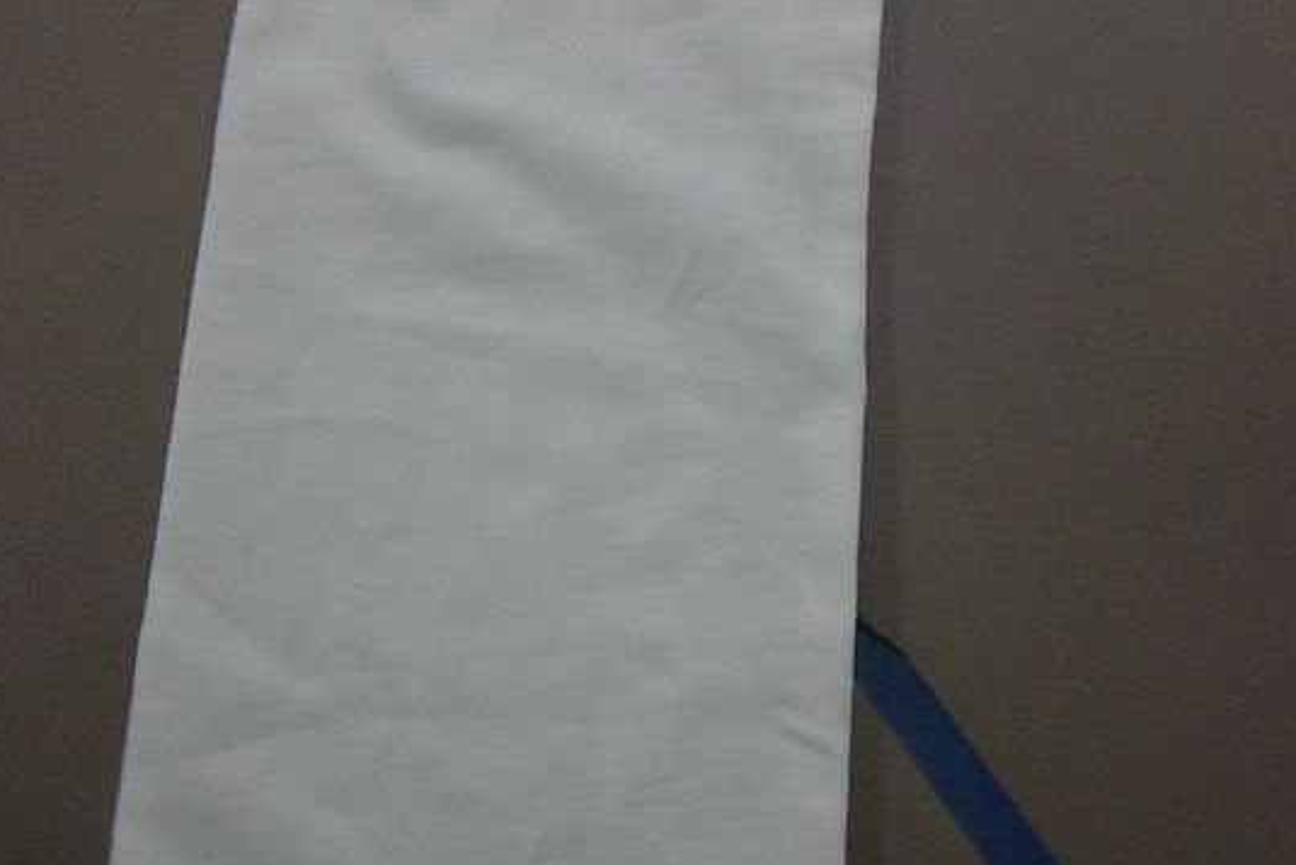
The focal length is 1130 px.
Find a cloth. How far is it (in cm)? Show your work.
Position in the image: (492, 713)
Edge pixels: (168, 469), (855, 496)
Size in the image = sqrt((855 - 168)**2 + (496 - 469)**2) = 688 px
Physical size ~ 12.0 cm
Distance from the camera = focal length * physical size / size in the image = 1130 * 12.0 / 688 = 19.7 cm
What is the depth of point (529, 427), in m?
0.197
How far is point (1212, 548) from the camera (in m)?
0.192
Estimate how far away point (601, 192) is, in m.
0.206
